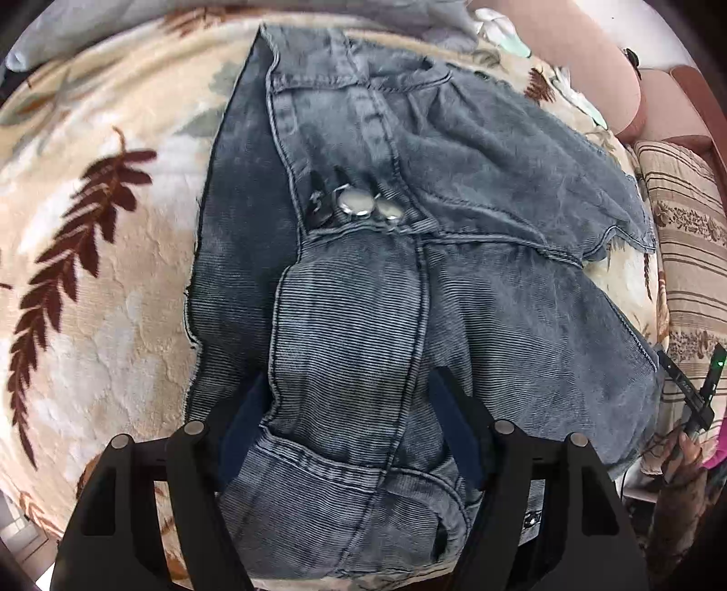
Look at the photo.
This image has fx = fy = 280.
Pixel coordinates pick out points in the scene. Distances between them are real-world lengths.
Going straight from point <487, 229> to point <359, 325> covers 98 millimeters.
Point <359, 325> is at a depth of 110 millimeters.
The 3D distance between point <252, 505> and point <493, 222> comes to 194 millimeters.
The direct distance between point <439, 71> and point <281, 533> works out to 285 millimeters.
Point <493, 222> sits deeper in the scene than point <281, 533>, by 60 millimeters.
